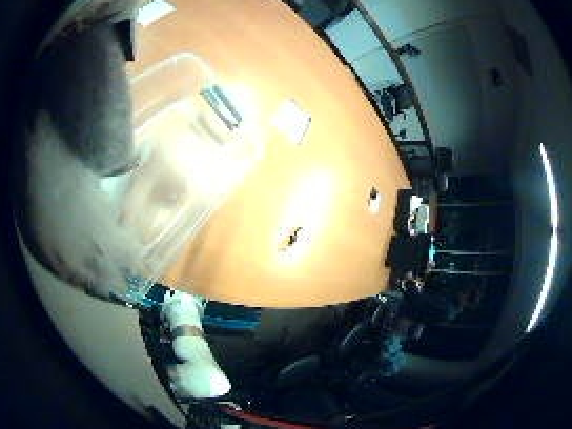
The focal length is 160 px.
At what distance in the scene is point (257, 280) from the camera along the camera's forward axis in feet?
1.840

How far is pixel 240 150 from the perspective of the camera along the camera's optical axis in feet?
1.381

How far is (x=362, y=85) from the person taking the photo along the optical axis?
6.439 ft

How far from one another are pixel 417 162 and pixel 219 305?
3.614 metres

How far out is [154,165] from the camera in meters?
0.331

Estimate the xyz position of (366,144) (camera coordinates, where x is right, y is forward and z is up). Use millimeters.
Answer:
(542, 884, 446)

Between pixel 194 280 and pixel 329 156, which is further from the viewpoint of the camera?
pixel 329 156

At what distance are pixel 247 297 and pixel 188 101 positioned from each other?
2.167ft

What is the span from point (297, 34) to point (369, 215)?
1.183 m

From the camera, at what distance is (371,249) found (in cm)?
104.2

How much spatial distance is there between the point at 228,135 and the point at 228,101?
0.158 meters

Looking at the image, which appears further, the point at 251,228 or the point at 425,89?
the point at 425,89

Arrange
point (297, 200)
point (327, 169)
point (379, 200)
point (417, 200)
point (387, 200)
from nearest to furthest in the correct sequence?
point (297, 200) → point (327, 169) → point (379, 200) → point (387, 200) → point (417, 200)

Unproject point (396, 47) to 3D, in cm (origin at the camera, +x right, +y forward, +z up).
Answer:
(163.5, 105.0, 231.7)

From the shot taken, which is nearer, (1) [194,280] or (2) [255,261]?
(1) [194,280]

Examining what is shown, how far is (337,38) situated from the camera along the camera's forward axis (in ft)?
4.518

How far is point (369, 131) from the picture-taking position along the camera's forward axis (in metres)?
0.896

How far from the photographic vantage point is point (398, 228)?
3.999ft

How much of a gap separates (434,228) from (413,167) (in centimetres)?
165.6

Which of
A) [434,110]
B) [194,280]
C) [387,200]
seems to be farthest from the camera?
[434,110]

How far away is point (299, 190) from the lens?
612mm

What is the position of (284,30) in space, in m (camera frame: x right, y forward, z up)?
(-0.027, 0.425, 0.886)

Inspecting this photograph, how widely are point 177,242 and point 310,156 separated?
557mm
